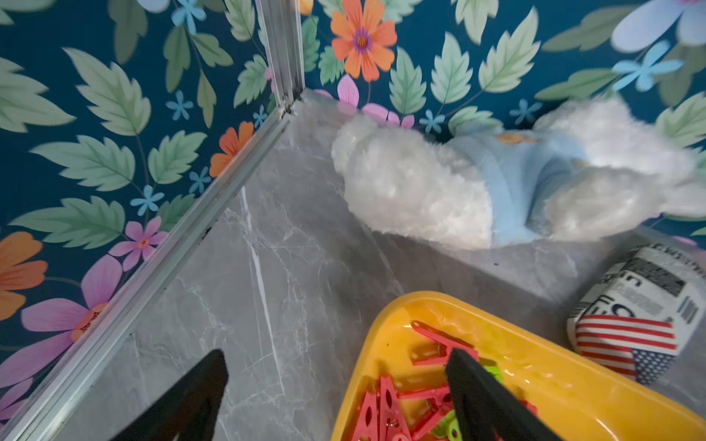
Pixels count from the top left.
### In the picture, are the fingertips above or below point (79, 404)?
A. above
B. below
A.

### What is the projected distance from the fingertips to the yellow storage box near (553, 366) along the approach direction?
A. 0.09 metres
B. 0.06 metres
B.

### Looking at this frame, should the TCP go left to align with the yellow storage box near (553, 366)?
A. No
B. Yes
A.

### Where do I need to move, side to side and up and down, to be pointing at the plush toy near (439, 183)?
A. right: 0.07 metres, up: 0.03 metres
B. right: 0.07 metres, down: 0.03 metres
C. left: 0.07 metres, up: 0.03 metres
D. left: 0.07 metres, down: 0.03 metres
A.

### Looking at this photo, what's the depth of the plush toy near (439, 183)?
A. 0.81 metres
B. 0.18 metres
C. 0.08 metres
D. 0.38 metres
B.

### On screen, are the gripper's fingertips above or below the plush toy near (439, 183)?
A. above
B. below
B.

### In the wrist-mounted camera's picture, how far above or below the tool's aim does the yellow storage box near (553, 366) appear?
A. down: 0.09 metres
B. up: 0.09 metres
A.

